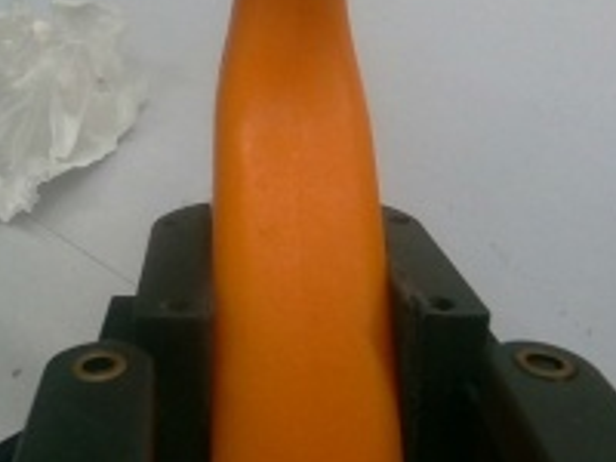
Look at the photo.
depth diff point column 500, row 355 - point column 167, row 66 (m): -0.242
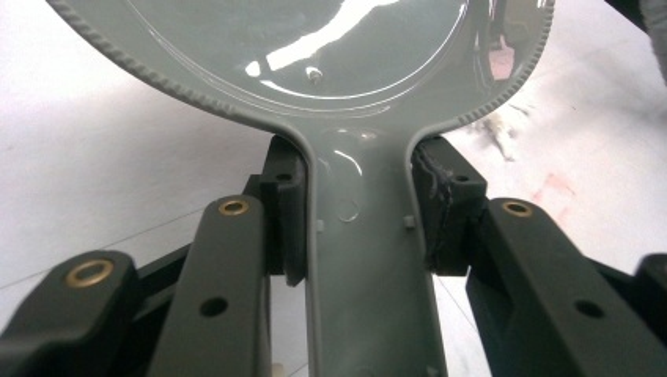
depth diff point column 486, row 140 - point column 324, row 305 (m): 0.186
